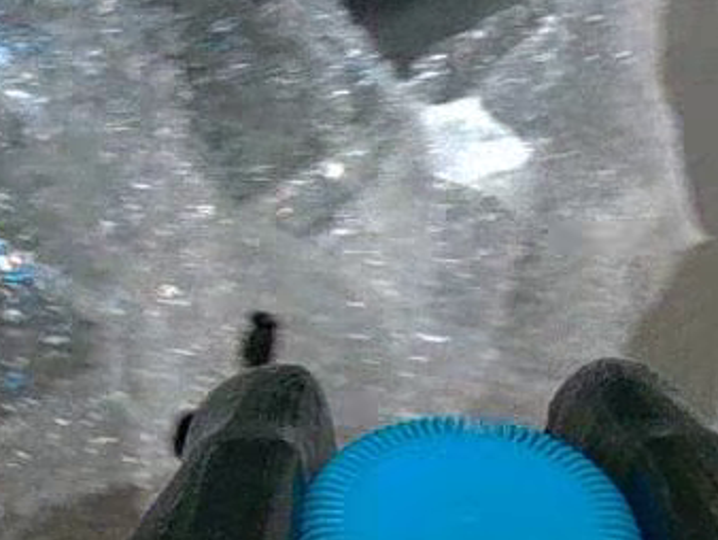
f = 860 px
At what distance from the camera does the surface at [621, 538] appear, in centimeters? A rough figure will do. 7
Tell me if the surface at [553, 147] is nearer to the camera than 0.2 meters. nope
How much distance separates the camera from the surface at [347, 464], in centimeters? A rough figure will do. 8
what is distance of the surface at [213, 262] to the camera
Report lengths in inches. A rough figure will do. 9
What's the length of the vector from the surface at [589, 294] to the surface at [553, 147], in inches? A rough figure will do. 2
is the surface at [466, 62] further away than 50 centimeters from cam nope
